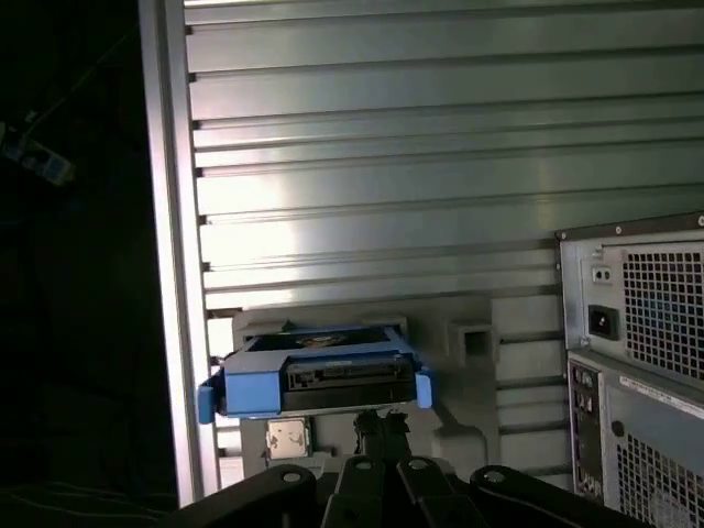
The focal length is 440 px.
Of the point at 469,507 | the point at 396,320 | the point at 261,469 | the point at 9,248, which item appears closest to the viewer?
the point at 469,507

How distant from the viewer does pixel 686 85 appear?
0.375 m

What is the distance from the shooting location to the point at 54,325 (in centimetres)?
116.1

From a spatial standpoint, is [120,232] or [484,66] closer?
[484,66]

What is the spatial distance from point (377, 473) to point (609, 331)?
0.284 metres

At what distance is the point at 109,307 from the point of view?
1.170 m

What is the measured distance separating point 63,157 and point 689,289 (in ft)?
4.421

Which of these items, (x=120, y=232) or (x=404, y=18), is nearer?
(x=404, y=18)

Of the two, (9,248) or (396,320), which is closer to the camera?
(396,320)

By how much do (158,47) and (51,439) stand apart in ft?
4.064

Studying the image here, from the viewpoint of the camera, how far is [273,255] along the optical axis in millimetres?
367

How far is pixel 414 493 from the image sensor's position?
10.0cm

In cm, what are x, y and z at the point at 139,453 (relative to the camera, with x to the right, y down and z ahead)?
(-59.1, 51.1, 119.6)

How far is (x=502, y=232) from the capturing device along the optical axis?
1.221ft

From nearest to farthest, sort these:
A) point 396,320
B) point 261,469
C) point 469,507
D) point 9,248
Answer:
point 469,507
point 396,320
point 261,469
point 9,248

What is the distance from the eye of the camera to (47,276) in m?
1.156

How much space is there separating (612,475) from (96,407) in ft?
4.147

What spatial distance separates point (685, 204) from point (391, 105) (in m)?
0.272

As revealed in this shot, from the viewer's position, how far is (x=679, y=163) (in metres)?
0.376

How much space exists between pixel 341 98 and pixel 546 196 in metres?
0.194

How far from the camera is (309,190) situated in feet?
1.203

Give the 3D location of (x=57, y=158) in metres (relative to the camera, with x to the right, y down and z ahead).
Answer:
(-0.776, -0.291, 1.134)

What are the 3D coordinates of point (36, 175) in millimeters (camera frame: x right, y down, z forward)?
(-841, -251, 1147)
